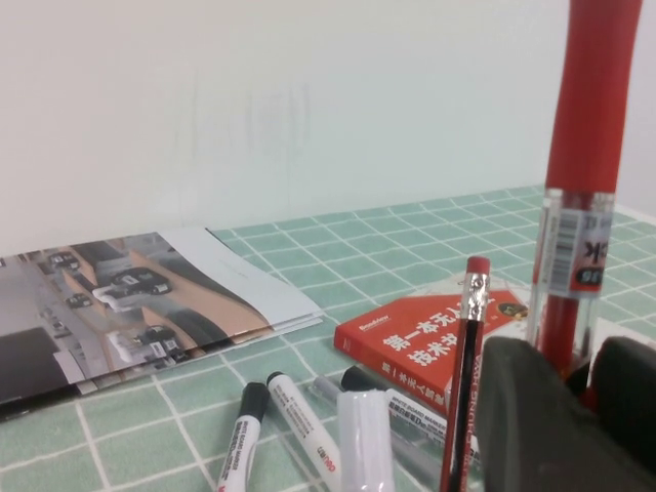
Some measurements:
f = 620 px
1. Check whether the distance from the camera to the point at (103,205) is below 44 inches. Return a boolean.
True
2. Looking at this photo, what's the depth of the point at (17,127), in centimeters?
It's 53.2 centimeters away.
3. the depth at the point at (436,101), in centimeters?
Around 72.9 centimeters.
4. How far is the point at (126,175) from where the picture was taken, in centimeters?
Maybe 59.5 centimeters.
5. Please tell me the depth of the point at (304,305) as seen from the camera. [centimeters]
Depth: 49.3 centimeters.
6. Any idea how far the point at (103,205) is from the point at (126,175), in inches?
Around 1.4 inches.
